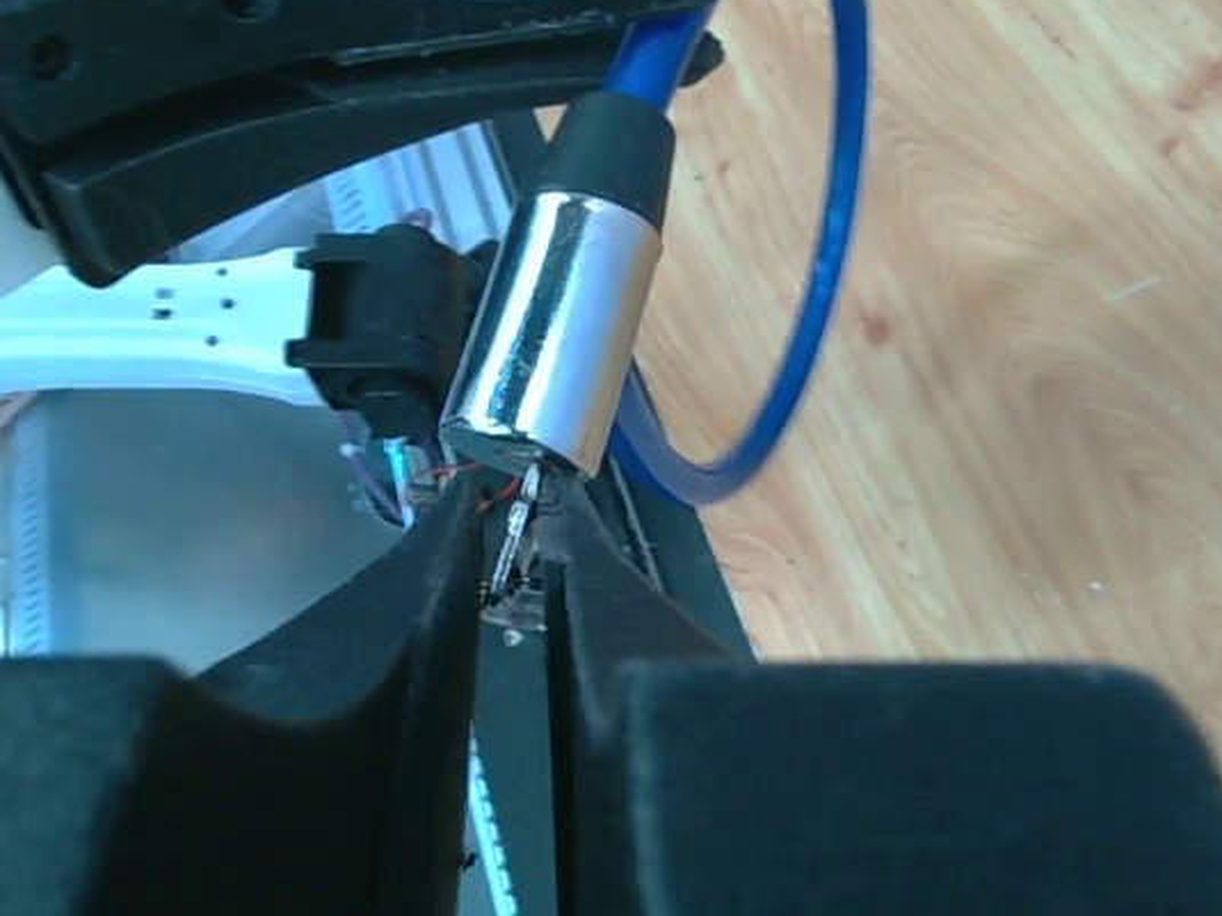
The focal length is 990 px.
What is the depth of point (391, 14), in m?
0.168
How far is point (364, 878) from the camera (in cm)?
6.3
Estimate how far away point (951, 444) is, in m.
0.425
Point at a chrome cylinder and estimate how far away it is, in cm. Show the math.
Position in the image: (556, 327)
Opposite edges: (512, 471), (593, 197)
Apparent size = √((593 - 512)² + (471 - 197)²) = 286 px
Real size ≈ 4.2 cm
Depth = focal length × real size / apparent size = 990 × 4.2 / 286 = 14.5 cm
